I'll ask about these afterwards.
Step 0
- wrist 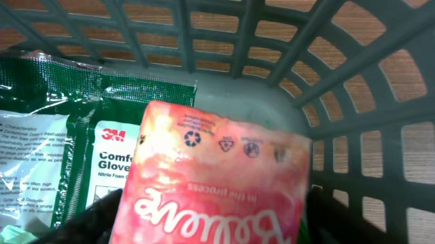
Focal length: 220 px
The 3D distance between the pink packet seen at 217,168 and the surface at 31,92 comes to 16.2 cm.
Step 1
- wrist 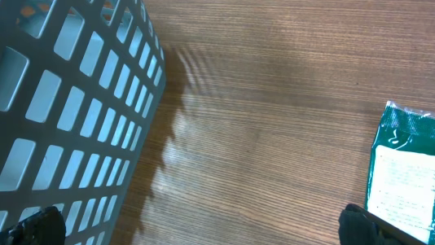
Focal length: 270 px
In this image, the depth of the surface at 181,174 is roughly 30.4 cm.
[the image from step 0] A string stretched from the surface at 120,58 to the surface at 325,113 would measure 14.7 cm.
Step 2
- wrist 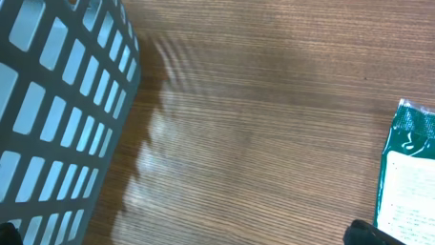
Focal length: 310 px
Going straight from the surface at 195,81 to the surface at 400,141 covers 19.3 cm.
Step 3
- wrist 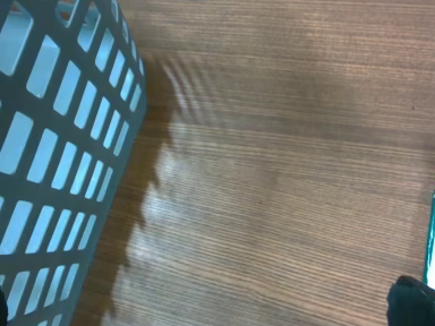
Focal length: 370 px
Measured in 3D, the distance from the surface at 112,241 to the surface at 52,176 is 11.2 cm.
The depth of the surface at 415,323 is 8.1 cm.
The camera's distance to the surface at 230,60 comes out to 33.8 cm.
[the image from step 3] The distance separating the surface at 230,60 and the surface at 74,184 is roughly 17.5 cm.
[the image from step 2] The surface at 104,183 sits 30.8 cm from the camera.
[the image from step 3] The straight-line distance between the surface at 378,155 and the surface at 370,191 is 3.0 cm.
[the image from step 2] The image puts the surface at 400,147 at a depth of 27.9 cm.
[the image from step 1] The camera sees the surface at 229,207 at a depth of 28.6 cm.
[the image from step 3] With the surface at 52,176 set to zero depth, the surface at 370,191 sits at 7.0 cm.
